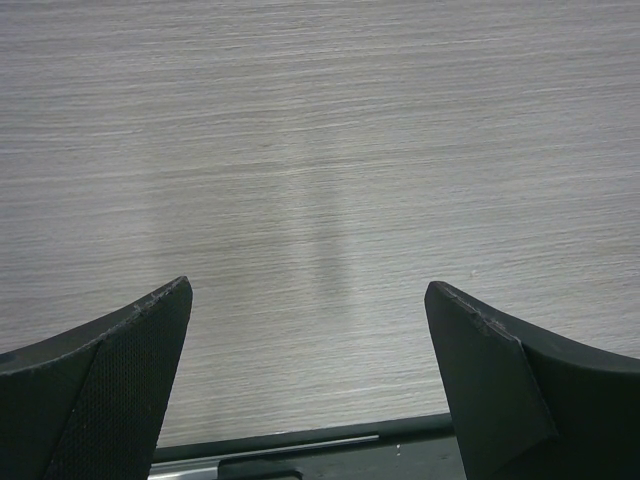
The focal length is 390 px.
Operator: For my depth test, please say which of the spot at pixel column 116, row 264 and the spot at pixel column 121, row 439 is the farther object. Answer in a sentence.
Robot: Between the spot at pixel column 121, row 439 and the spot at pixel column 116, row 264, the one that lies farther from the camera is the spot at pixel column 116, row 264.
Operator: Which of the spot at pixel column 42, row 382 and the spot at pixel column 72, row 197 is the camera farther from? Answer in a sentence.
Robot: Of the spot at pixel column 42, row 382 and the spot at pixel column 72, row 197, the more remote from the camera is the spot at pixel column 72, row 197.
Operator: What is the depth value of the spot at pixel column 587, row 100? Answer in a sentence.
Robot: The spot at pixel column 587, row 100 has a depth from the camera of 14.3 inches.
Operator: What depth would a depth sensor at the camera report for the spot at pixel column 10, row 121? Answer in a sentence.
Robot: The z-distance from the camera to the spot at pixel column 10, row 121 is 12.9 inches.
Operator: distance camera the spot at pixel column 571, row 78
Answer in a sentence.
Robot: From the look of it, the spot at pixel column 571, row 78 is 14.3 inches from the camera.
